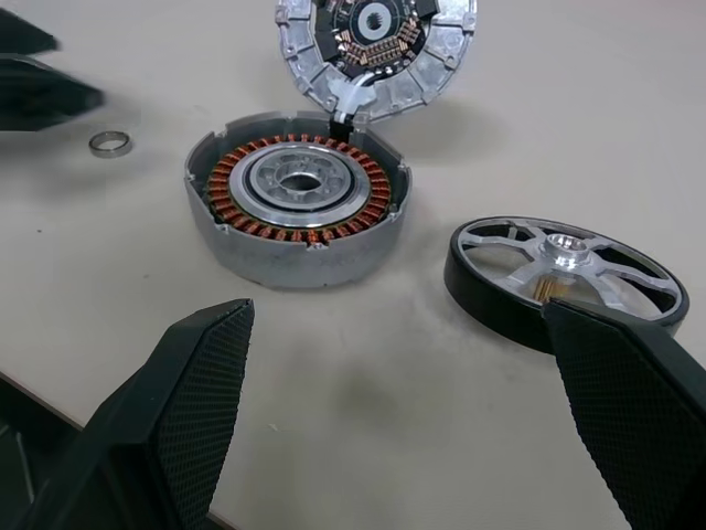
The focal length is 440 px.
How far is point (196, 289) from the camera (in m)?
0.173
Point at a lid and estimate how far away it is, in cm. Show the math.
Location: (373, 60)
Endpoints: (287, 62), (460, 62)
Span in pixels = 460 - 287 = 173 px
Actual span ≈ 8.2 cm
Depth = focal length * actual span / span in pixels = 440 * 8.2 / 173 = 20.9 cm
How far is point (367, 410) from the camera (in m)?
0.144
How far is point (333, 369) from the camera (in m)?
0.154
